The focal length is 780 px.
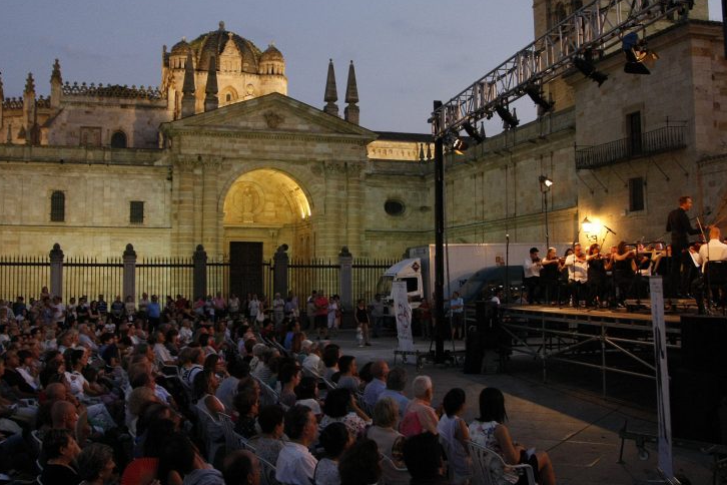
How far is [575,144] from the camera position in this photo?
30.8 meters

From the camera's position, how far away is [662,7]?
1155 cm

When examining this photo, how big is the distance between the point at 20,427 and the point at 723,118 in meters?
22.3

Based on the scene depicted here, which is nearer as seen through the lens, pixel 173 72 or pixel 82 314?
pixel 82 314

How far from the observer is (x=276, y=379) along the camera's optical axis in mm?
10107

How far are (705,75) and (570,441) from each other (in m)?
17.4

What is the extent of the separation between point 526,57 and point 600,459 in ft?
28.6

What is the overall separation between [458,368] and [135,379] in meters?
10.7

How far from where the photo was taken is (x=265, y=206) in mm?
44082

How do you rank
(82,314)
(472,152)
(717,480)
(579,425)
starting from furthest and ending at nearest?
(472,152), (82,314), (579,425), (717,480)

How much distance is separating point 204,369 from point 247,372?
0.48 metres

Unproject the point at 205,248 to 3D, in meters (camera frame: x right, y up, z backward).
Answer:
(-7.75, -0.27, -38.06)

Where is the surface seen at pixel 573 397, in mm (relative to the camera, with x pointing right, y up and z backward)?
(3610, -2663, -13707)

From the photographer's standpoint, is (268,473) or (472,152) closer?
(268,473)

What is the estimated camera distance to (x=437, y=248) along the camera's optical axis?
17.0 m

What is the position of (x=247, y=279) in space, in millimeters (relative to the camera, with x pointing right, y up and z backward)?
(-6231, -1964, -41844)

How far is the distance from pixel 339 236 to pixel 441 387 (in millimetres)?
25661

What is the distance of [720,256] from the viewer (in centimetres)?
1218

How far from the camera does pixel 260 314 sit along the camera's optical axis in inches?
1151

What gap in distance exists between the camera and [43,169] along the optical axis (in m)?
38.0

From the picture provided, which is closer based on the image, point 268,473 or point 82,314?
point 268,473

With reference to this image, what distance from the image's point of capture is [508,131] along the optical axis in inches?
1486

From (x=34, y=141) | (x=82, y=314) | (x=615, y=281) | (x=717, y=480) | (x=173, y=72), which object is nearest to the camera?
(x=717, y=480)
